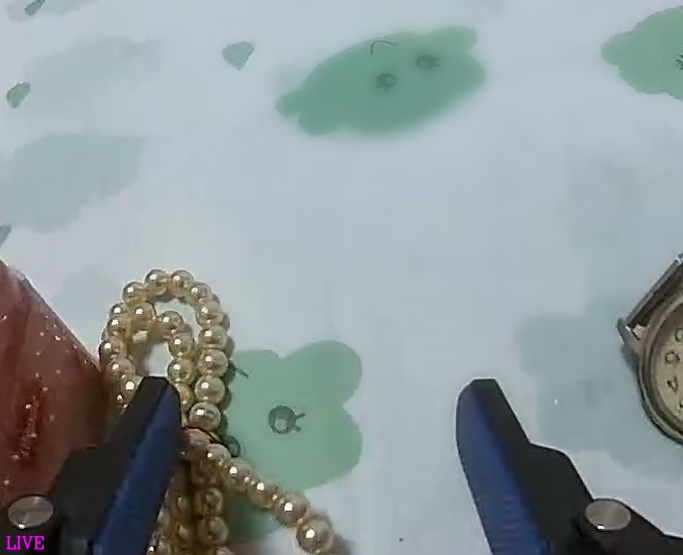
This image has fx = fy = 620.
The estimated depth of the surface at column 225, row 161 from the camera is 17.7 centimeters.
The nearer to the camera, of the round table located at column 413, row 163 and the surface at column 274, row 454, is the surface at column 274, row 454.
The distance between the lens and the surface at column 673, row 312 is 11.3 centimeters.
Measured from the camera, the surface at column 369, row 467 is 12.5 centimeters away.
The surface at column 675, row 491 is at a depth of 11.0 centimeters.
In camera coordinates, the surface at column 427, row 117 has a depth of 17.4 centimeters.
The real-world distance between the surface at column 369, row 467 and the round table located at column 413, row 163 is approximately 8.2 centimeters.
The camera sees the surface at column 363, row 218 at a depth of 16.0 centimeters.
